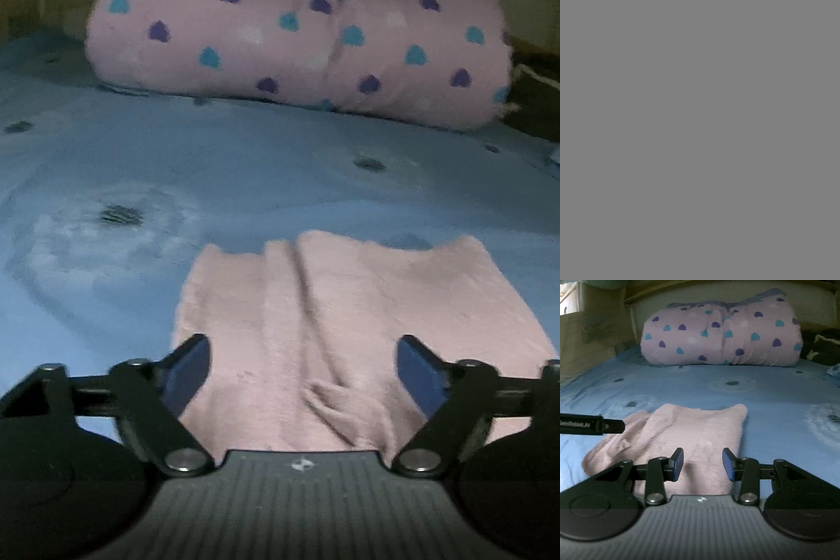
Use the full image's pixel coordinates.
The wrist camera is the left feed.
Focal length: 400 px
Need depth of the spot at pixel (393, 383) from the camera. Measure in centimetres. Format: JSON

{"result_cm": 18.5}

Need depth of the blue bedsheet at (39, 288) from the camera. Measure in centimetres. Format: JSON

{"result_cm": 28.8}

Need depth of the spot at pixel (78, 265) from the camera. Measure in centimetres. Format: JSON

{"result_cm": 31.5}

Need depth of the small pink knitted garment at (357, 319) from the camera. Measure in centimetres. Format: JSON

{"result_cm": 22.6}

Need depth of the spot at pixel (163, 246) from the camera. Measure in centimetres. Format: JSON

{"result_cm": 34.7}

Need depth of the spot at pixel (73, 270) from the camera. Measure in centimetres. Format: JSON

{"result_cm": 30.9}

